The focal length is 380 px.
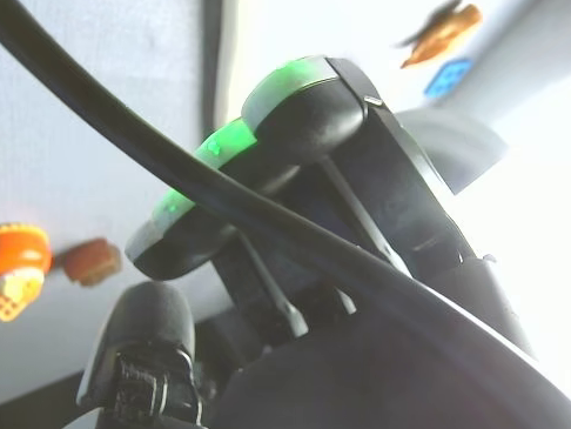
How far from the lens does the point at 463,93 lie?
0.49 m

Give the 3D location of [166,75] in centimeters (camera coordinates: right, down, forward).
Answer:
(-7.2, -8.3, 24.1)

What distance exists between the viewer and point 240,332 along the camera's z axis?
2.934 feet

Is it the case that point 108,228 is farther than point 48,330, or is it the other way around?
point 48,330

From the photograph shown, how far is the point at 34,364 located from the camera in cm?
53.8

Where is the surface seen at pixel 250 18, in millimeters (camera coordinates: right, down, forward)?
(-18, -103, 211)

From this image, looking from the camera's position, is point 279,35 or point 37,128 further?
point 279,35

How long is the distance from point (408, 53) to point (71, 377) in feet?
2.48

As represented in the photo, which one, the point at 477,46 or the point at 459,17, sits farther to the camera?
the point at 477,46

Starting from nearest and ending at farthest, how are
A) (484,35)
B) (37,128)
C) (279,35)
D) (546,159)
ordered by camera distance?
(37,128) → (279,35) → (484,35) → (546,159)

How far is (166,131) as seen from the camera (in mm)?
282

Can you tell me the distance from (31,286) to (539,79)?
0.54 metres

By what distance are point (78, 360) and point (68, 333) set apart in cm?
17.1

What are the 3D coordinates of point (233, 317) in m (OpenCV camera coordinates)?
(-0.127, 0.252, 0.912)

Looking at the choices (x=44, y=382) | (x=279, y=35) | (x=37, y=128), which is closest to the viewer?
(x=37, y=128)

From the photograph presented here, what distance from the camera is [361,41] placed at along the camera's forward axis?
31.3 cm

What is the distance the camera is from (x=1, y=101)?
0.20m

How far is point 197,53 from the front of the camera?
239mm

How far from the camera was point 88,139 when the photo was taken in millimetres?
249

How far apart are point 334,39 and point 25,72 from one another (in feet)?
0.66

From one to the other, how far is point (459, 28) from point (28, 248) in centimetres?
38.2

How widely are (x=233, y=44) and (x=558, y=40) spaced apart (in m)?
0.38

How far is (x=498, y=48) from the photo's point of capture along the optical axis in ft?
1.47
